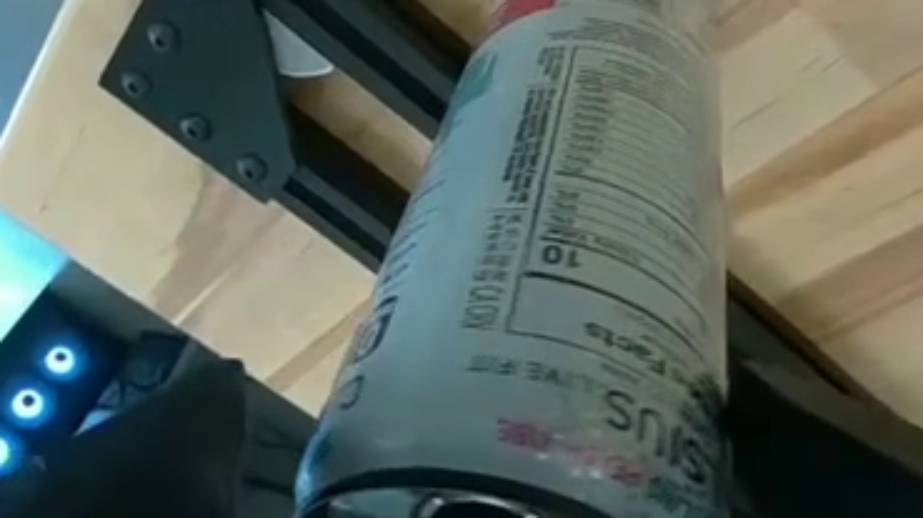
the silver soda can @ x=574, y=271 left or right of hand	right
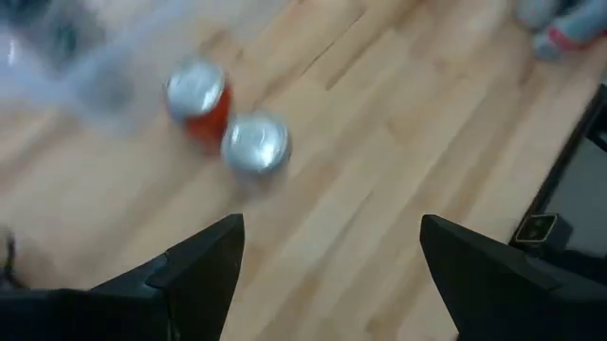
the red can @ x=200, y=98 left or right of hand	left
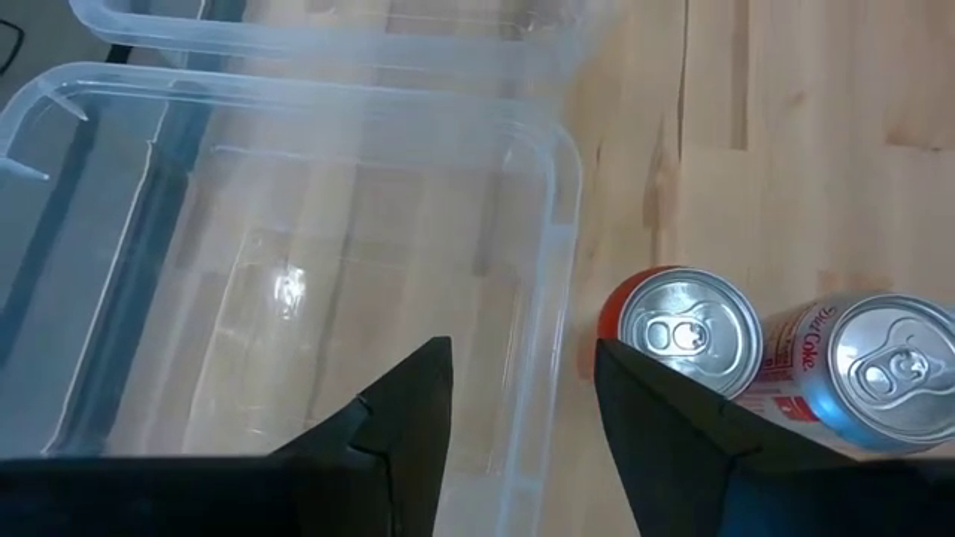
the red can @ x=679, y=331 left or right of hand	right
